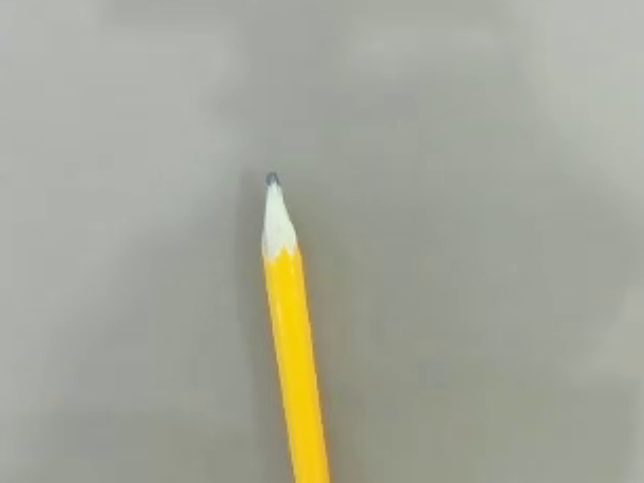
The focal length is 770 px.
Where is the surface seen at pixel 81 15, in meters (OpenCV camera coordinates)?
(-0.048, -0.047, 0.147)

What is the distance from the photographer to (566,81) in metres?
0.156

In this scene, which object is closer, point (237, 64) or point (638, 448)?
point (237, 64)

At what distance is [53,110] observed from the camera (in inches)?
5.91

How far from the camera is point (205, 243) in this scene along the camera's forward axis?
15.7cm

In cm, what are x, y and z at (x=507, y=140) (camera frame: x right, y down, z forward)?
(3.9, -2.2, 15.8)

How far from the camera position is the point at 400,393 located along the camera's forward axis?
6.55 inches

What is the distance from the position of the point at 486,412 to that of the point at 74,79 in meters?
0.115

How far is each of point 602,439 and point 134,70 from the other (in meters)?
0.136

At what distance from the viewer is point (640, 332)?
16.8 centimetres

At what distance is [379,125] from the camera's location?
15.6cm

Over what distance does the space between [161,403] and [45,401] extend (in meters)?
0.027

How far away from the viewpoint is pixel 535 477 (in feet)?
0.567

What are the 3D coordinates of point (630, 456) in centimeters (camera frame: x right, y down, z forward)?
(7.7, 5.2, 17.4)

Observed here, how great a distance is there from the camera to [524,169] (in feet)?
0.522

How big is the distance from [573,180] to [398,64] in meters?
0.045

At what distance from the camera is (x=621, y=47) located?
6.13 inches

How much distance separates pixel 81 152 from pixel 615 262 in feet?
0.387

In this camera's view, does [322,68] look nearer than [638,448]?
Yes

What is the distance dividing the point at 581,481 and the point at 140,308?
0.369ft
